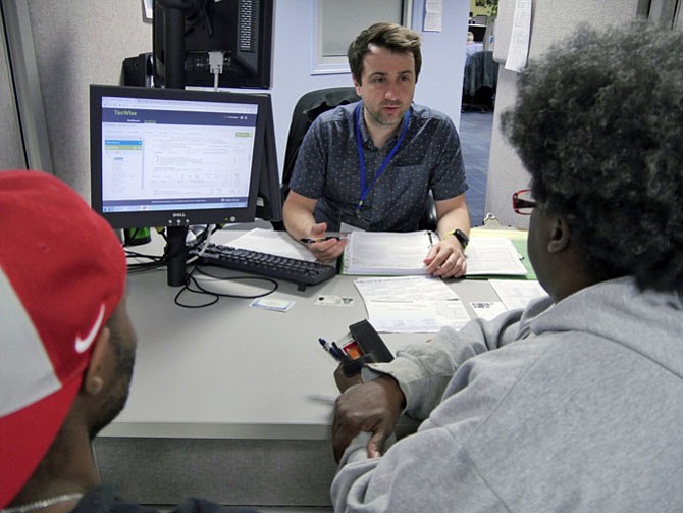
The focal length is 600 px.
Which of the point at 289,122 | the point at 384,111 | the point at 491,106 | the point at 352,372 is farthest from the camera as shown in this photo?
the point at 491,106

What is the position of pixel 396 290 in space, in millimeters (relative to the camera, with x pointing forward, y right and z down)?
(1389, 126, 78)

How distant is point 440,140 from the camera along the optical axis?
198 centimetres

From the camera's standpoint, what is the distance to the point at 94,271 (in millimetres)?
492

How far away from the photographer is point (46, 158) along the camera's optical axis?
1.44 metres

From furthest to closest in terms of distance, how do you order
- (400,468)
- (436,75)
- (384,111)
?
(436,75) → (384,111) → (400,468)

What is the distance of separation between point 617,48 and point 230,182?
94 centimetres

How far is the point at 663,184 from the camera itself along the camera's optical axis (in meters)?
0.58

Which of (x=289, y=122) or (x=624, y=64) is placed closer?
(x=624, y=64)

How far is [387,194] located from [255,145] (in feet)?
2.34

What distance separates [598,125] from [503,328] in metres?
0.55

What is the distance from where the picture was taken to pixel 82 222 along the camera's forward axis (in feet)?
1.65

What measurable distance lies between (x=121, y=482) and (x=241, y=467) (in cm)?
23

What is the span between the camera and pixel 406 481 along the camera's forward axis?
0.66 m

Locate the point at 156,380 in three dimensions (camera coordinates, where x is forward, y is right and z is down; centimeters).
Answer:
(102, -31, 21)

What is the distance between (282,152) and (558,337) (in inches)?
130

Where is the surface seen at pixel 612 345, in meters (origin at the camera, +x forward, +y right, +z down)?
(0.59, 0.26, 0.09)

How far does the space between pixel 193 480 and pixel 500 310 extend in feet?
2.33

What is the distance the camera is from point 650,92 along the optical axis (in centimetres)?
59

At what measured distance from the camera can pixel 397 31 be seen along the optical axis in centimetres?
192

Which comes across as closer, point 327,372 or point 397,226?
point 327,372

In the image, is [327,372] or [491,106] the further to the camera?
[491,106]

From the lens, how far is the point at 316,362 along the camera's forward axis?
109cm
